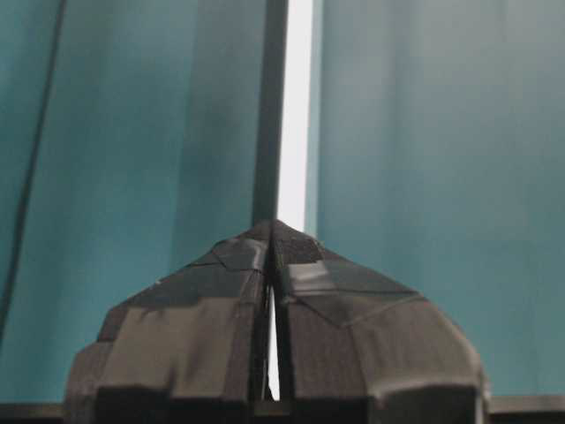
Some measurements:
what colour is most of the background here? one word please teal
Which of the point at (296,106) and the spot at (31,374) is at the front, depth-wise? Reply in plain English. Weighing the point at (296,106) against the spot at (31,374) for camera distance, the nearer is the spot at (31,374).
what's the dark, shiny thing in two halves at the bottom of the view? the robot's gripper fingers
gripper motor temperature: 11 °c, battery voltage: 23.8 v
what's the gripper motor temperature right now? the gripper motor is at 11 °c.
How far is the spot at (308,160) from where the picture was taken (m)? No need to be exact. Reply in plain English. The scene depth at the spot at (308,160) is 0.36 m.
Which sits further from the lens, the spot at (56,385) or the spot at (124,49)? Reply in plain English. As for the spot at (124,49) and the spot at (56,385), the farther away is the spot at (124,49).
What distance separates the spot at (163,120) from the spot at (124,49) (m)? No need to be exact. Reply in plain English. Between the spot at (163,120) and the spot at (124,49), the distance is 0.06 m.
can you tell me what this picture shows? a dark gripper with its two fingers together in front of a teal surface with a white stripe and a dark stripe running up it.
